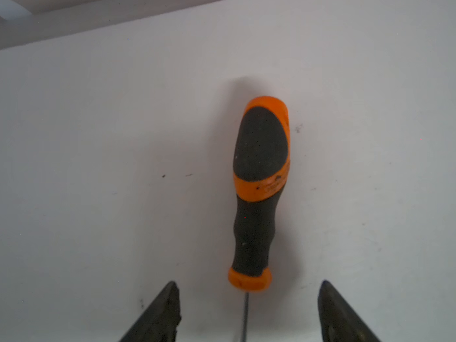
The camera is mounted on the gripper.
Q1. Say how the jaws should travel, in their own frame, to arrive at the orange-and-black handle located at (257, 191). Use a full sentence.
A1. The TCP reaches the orange-and-black handle located at (257, 191) after a tool-frame translation of 0.006 m to the right, 0.036 m up and 0.019 m forward.

